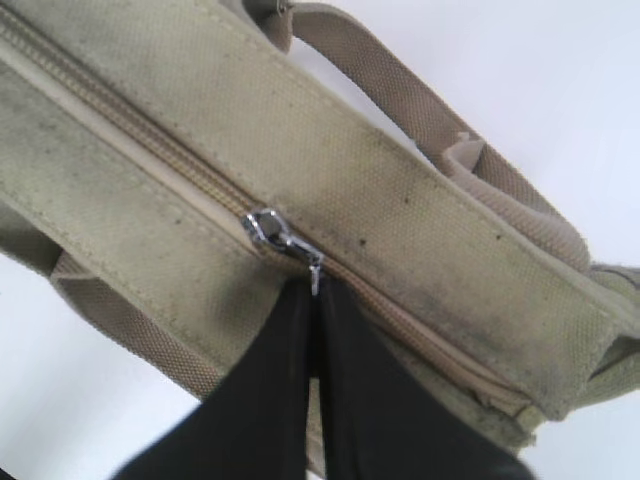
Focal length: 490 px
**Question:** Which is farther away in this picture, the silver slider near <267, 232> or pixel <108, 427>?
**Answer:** pixel <108, 427>

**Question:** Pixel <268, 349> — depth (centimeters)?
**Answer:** 8.7 centimeters

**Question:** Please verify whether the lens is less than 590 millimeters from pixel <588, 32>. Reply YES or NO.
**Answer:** YES

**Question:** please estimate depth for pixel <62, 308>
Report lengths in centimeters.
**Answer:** 30.9 centimeters

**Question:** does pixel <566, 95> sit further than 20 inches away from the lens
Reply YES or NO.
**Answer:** NO

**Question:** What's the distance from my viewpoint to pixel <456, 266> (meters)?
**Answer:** 0.124 meters

